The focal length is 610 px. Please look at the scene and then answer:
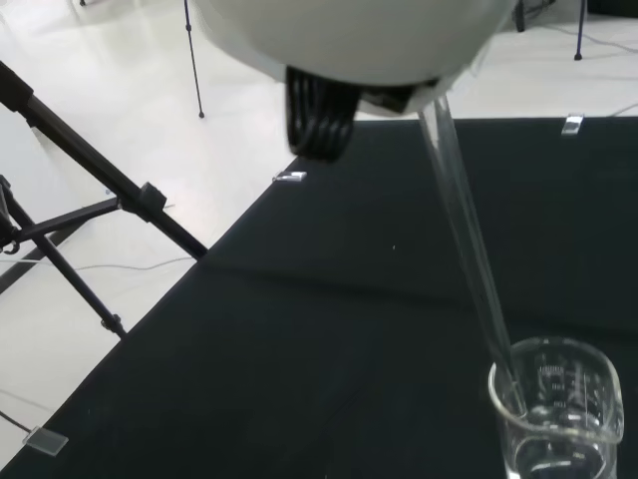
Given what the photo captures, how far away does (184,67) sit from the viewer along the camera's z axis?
12.646 feet

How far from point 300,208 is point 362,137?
173 mm

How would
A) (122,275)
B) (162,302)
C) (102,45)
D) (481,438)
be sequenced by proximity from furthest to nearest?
(102,45), (122,275), (162,302), (481,438)

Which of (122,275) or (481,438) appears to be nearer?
(481,438)

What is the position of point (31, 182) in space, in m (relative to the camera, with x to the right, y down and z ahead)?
(-1.159, -0.234, 2.455)

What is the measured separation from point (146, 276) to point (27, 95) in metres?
1.52

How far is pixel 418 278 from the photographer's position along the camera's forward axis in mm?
583

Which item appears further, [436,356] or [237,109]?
[237,109]

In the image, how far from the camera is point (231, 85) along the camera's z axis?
134.19 inches

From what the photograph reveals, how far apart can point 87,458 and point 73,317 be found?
1690 mm

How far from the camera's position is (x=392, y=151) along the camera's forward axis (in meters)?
0.80

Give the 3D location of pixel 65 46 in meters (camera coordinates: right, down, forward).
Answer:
(-2.105, -1.596, 5.047)

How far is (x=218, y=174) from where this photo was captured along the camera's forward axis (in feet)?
8.54

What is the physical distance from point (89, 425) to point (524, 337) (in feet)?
1.25

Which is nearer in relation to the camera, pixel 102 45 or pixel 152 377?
pixel 152 377

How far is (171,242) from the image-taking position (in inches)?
87.41

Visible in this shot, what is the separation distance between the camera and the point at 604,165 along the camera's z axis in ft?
2.13

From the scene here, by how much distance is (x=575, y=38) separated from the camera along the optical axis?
2810mm

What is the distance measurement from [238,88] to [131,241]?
4.445 feet

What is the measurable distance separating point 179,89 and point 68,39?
7.421 feet

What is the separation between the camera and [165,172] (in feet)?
9.03

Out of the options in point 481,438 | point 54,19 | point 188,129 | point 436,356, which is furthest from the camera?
point 54,19

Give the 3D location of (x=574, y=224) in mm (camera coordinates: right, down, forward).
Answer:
(242, -16, 587)
